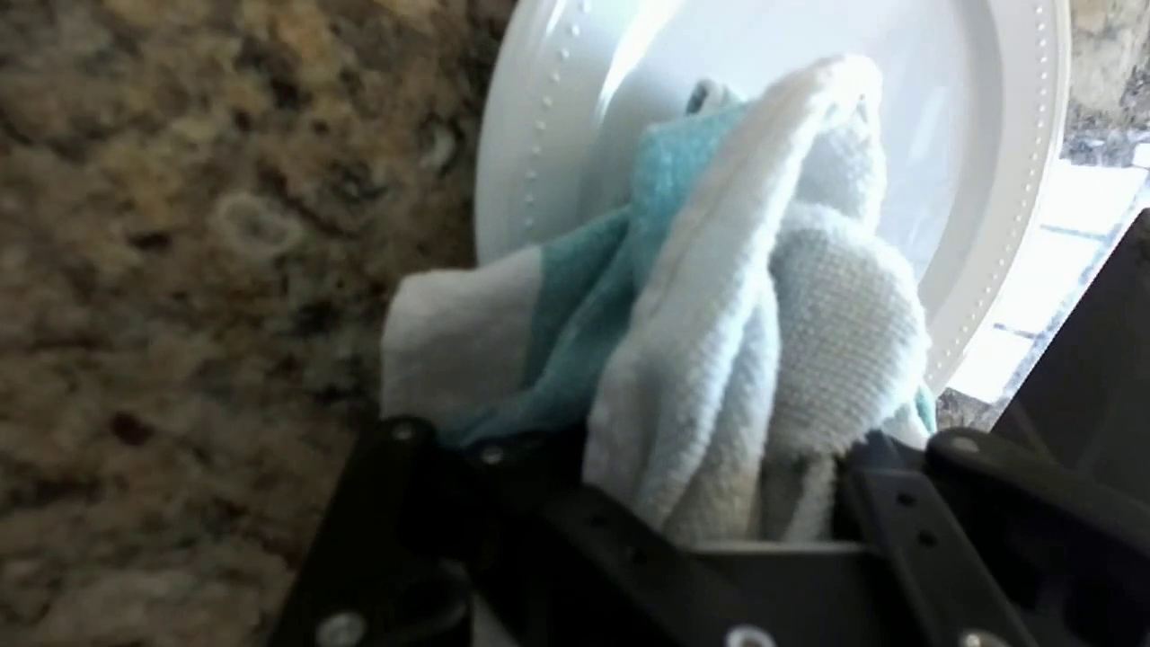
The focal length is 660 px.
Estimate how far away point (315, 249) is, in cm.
12.8
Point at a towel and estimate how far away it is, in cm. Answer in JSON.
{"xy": [704, 326], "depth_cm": 10.0}
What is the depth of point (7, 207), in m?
0.104
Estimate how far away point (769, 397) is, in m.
0.108
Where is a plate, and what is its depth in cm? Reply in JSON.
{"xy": [605, 59], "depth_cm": 13.8}
